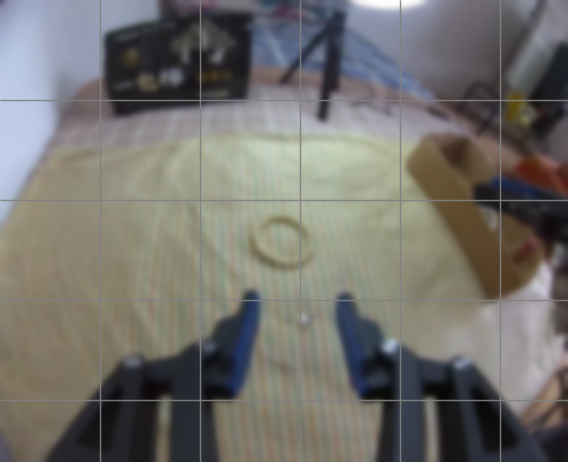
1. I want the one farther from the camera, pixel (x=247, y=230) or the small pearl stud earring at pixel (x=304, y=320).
pixel (x=247, y=230)
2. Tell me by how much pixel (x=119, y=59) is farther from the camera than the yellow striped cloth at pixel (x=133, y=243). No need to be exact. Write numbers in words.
three centimetres
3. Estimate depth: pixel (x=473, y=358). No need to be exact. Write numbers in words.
twenty centimetres
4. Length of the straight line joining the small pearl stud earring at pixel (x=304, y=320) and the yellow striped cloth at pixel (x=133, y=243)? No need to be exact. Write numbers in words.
seventeen centimetres
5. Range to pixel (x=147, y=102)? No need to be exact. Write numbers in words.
thirty-one centimetres
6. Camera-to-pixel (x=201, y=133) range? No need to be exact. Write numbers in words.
thirty-one centimetres
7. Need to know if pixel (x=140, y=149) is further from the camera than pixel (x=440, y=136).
nope
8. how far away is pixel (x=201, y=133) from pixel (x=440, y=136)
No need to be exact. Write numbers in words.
thirty-six centimetres
